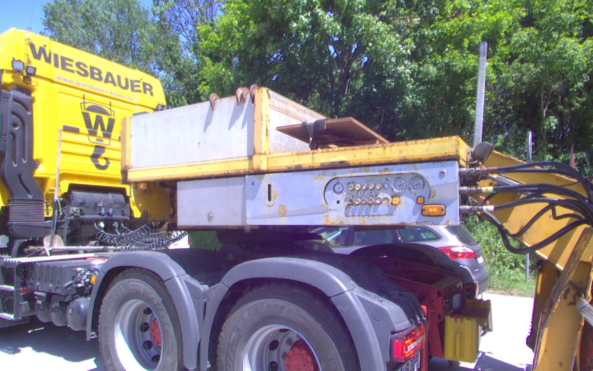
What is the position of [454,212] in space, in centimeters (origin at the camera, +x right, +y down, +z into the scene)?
(82, 13, 208)

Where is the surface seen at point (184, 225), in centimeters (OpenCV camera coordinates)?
(-97, 33, 351)

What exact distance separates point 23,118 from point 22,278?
1768 mm

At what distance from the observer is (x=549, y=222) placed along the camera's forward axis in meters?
1.85

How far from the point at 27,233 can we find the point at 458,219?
479 cm

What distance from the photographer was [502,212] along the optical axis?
201 cm

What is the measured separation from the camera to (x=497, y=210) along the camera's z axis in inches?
77.3

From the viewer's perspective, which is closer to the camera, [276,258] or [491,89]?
[491,89]

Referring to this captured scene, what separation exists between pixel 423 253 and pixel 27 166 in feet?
14.9

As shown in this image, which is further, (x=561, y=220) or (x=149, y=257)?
(x=149, y=257)

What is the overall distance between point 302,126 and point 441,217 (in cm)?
110

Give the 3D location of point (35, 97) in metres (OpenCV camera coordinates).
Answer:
(-3.15, -1.01, 4.99)

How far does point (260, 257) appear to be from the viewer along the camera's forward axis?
349 cm

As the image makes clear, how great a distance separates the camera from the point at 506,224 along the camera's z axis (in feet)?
7.33

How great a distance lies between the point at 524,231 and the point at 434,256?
170 cm

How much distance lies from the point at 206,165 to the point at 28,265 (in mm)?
3008

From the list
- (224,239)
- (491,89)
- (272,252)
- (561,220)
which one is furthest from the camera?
(272,252)

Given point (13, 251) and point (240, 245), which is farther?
point (13, 251)

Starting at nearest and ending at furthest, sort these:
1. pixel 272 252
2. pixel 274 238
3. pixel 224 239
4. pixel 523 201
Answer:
1. pixel 523 201
2. pixel 274 238
3. pixel 224 239
4. pixel 272 252

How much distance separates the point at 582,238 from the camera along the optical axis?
6.60 feet

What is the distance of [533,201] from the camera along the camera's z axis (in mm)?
2155

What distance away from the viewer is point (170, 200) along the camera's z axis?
3.45m

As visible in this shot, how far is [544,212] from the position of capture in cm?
214
